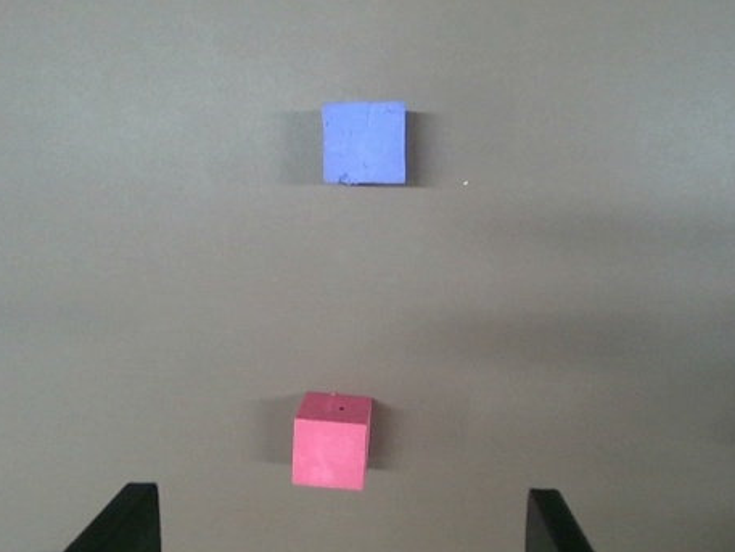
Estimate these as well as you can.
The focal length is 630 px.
I need the approach-axis distance from the fingertips to the block at column 365, row 132. In cm, please. Roughly is fine. Digits only. Answer: 31
End effector frame, image vertical: up or down toward the block at column 365, row 132? Answer: up
